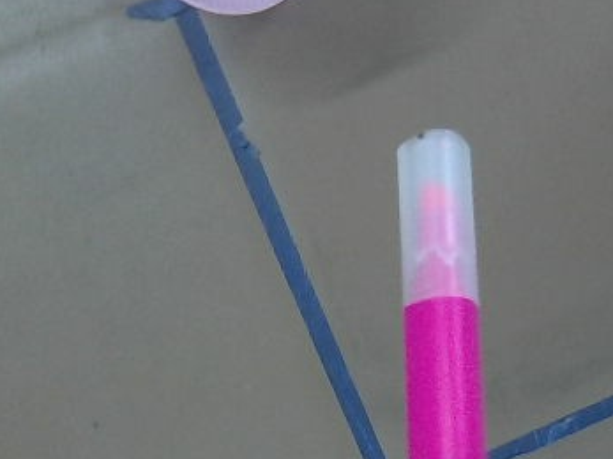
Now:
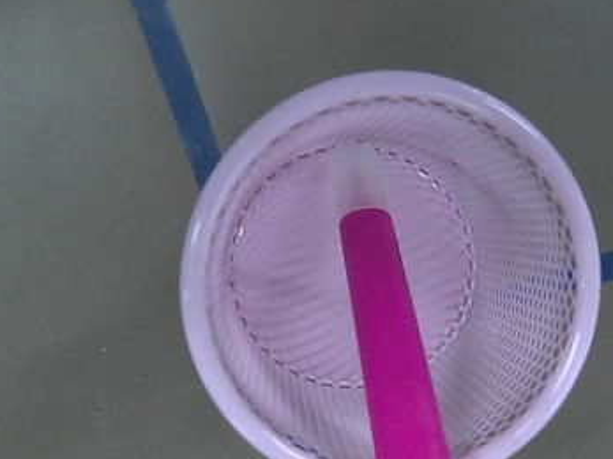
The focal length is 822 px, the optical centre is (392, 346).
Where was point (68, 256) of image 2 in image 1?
out of view
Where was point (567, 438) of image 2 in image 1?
[416, 55]
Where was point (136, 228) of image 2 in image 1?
out of view
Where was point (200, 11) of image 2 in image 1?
out of view
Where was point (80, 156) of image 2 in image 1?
out of view
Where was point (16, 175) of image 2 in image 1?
out of view
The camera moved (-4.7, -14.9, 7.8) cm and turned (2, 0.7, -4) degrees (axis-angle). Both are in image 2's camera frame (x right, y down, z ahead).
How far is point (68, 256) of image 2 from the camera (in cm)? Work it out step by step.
Match in image 1: out of view, so can't triangulate
Depth ≈ 25.7 cm
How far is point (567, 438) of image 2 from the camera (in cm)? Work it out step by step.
Match in image 1: (416, 55)
Lens distortion: small
With the camera's turn undone = (416, 55) rotated by (-2, -0.7, 4) degrees = (425, 89)
Shift in y = 89 - 438 = -349 px
Pixels from centre = 89 - 346 = -257 px
Depth = (focal length * move down - pixels from centre * move ahead) / shift = (822 * (-14.9) - (-257) * 7.8) / (-349) = (-12247.8 - (-2004.6)) / (-349) = -10243.2 / (-349) = 29.4 cm
